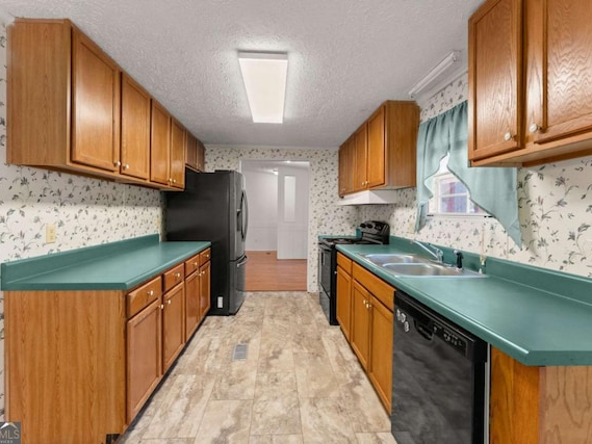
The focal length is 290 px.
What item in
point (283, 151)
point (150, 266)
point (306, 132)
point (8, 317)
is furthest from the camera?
point (283, 151)

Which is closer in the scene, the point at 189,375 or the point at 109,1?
the point at 109,1

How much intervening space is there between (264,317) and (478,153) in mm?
2752

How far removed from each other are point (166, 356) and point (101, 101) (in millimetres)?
1762

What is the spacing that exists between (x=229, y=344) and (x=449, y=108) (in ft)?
8.98

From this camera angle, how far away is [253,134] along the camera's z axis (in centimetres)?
367

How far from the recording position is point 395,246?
9.94ft

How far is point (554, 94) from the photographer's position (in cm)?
104

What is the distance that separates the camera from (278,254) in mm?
7562

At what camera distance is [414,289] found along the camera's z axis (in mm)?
1365

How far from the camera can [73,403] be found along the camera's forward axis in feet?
4.65

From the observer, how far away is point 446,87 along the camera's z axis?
88.4 inches

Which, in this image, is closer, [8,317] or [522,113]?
[522,113]

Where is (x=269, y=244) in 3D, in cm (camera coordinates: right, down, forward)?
(-81, 71, 876)

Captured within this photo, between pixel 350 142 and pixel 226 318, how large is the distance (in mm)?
2697

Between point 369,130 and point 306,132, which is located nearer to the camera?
point 369,130

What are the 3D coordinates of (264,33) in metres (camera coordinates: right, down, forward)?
(-0.18, -1.06, 1.59)

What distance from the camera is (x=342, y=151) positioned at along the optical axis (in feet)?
13.7

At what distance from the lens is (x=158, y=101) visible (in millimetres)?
2547

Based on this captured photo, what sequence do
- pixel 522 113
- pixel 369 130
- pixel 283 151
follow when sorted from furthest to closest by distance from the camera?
pixel 283 151, pixel 369 130, pixel 522 113

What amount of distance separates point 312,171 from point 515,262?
3211 mm

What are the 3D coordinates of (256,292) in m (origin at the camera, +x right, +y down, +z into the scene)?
(-0.62, 1.10, 4.43)

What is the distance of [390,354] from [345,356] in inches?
35.8
